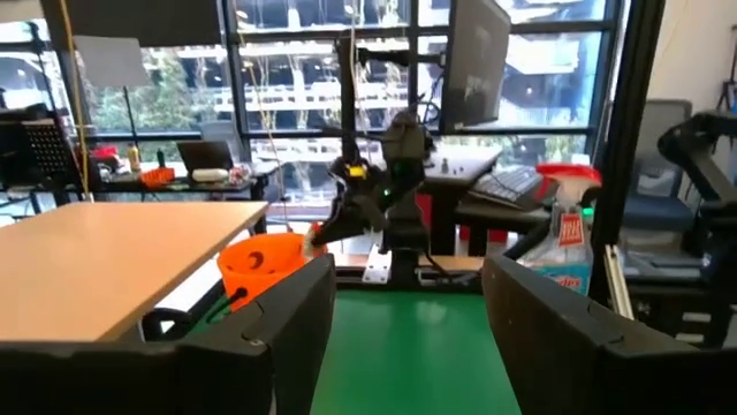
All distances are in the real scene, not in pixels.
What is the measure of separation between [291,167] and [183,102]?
3.686 feet

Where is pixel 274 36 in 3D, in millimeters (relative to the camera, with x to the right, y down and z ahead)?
(-841, -1510, 3207)

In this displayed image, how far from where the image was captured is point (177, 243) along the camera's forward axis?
934 millimetres

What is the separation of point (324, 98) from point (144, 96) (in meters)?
1.617

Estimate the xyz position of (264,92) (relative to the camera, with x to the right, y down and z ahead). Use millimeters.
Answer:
(-968, -1062, 3342)

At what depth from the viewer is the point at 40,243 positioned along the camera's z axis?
3.106ft

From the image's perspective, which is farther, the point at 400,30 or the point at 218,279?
the point at 400,30

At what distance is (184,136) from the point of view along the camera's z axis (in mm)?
3426

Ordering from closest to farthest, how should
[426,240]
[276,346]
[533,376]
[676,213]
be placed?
1. [276,346]
2. [533,376]
3. [426,240]
4. [676,213]

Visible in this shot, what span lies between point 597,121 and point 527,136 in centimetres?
56.6

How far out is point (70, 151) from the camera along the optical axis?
75.33 inches

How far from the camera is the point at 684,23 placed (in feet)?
8.757

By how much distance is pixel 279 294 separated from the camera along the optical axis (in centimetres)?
7.9

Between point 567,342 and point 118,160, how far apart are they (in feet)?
9.534

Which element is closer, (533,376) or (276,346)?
(276,346)

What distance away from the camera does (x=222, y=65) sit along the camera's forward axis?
3.266 meters

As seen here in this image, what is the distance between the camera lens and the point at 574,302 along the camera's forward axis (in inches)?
2.89

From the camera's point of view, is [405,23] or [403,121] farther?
[405,23]

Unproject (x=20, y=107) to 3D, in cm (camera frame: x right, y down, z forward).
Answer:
(-177.2, -51.9, 185.8)

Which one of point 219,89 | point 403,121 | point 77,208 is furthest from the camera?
point 219,89

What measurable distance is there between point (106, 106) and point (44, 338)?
352.6 centimetres

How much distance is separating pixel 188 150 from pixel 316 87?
1.442 meters

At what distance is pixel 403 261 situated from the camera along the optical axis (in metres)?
0.746
